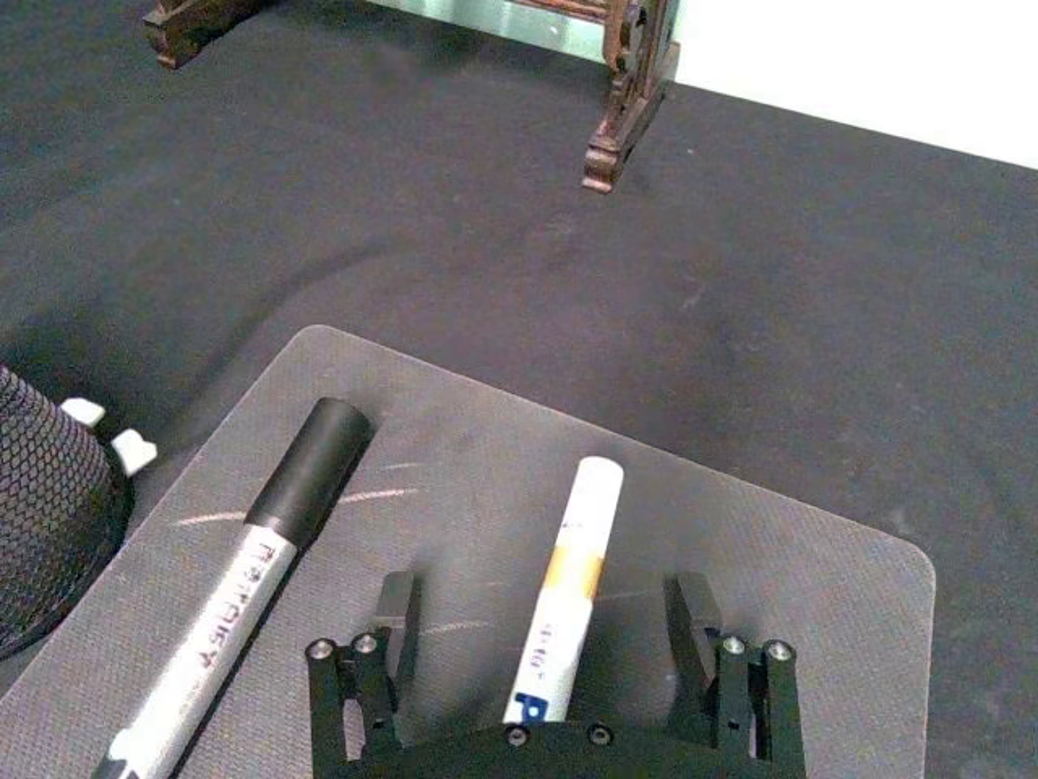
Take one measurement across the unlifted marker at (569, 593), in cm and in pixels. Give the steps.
True span: about 1.5 cm
Opposite edges: (542, 586), (594, 600)
Apparent span = sqrt((594 - 542)^2 + (600 - 586)^2) = 54 px
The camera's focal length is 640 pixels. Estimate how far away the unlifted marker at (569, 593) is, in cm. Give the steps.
Depth = focal length * true span / apparent span = 640 * 1.5 / 54 = 17.8 cm
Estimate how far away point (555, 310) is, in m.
0.248
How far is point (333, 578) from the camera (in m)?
0.190
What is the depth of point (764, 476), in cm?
20.8
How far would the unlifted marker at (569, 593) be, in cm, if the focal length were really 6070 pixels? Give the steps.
Depth = focal length * true span / apparent span = 6070 * 1.5 / 54 = 168.6 cm
